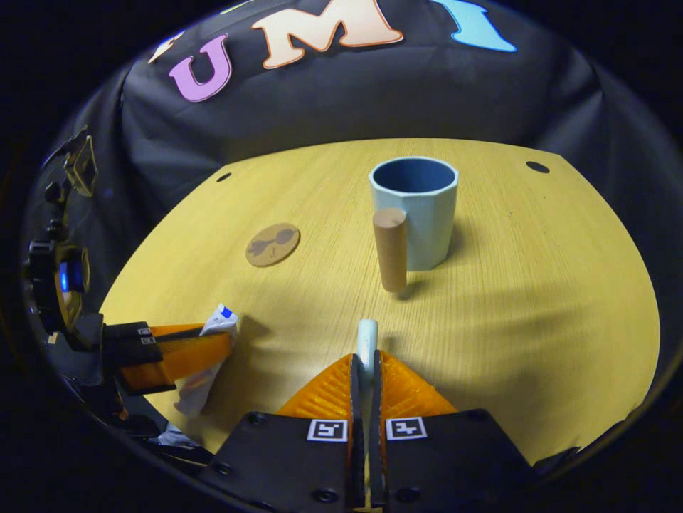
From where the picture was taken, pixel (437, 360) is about 16.0 centimeters away.
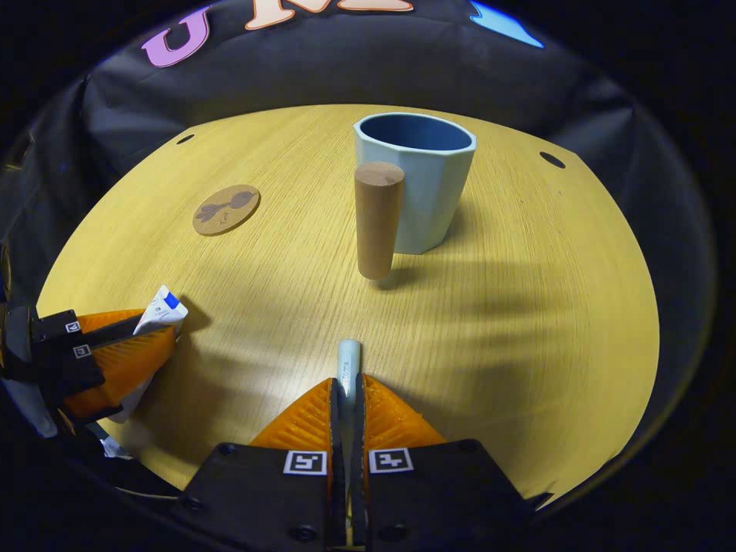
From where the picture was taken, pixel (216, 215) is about 23.0 centimeters away.
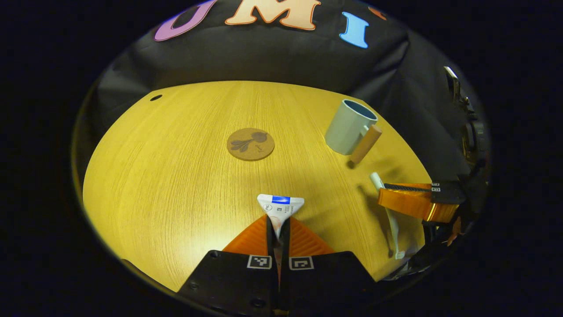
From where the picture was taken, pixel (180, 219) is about 12.7 centimeters away.
